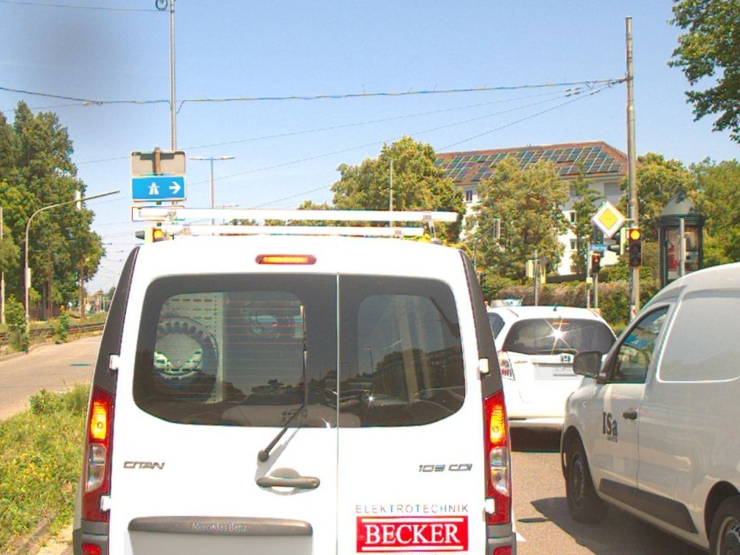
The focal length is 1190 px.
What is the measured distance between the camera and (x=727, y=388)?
20.8ft

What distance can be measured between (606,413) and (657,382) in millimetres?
894

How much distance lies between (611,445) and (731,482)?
173cm

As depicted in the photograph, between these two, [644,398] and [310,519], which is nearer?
[310,519]

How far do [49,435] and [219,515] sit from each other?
6900 mm

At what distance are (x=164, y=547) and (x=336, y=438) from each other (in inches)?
28.7

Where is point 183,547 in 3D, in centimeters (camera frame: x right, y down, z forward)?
(-67, 93, 424)

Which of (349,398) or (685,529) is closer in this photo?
(349,398)

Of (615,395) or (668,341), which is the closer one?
(668,341)

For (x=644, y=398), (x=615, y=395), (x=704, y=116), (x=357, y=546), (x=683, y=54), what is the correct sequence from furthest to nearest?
1. (x=704, y=116)
2. (x=683, y=54)
3. (x=615, y=395)
4. (x=644, y=398)
5. (x=357, y=546)

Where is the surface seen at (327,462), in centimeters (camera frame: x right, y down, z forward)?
(-16, 65, 439)

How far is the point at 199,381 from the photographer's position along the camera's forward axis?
15.5 ft

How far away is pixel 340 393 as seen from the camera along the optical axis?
4.33 metres

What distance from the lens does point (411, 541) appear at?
4.37 m

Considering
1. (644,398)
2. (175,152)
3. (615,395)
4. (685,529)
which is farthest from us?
(175,152)

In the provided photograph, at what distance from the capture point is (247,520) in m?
4.35

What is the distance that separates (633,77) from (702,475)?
3643 centimetres

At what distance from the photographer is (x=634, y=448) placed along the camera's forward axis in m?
7.70

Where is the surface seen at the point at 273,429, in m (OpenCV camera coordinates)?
(-0.35, 0.53, 4.34)

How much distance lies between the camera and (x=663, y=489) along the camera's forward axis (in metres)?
7.14

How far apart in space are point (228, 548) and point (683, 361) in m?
3.65

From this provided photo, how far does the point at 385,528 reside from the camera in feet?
14.3

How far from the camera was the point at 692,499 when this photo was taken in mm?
6721
